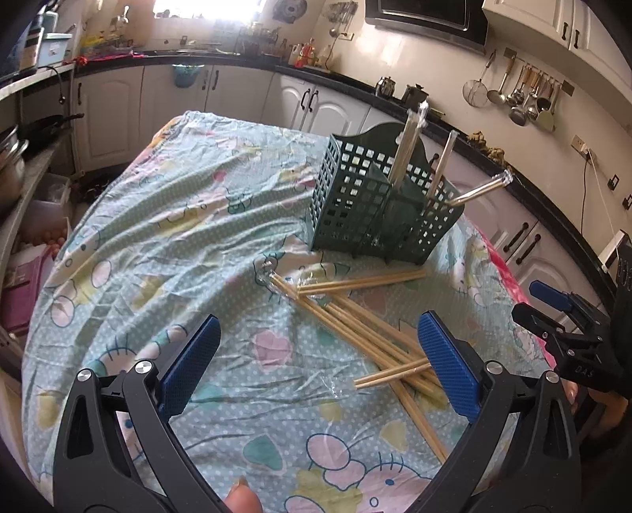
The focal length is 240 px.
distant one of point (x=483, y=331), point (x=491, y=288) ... point (x=491, y=288)
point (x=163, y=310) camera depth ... 6.6 inches
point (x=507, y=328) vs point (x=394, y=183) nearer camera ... point (x=394, y=183)
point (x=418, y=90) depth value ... 40.8 inches
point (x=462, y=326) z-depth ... 10.5 inches
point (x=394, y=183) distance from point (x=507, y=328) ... 12.3 inches
